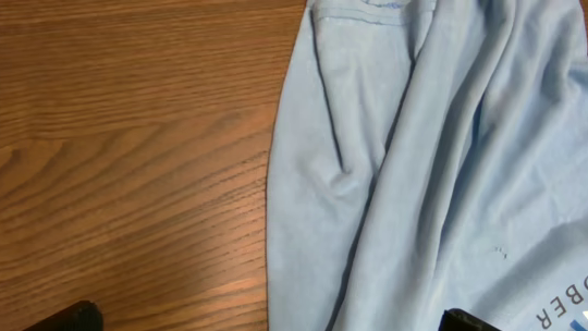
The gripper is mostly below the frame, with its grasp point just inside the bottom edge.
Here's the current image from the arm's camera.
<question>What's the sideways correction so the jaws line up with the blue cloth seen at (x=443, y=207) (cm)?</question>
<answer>13.1 centimeters to the right, approximately.</answer>
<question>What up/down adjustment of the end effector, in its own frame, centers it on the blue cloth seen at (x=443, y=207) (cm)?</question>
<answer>Shift 5.4 centimeters down.</answer>
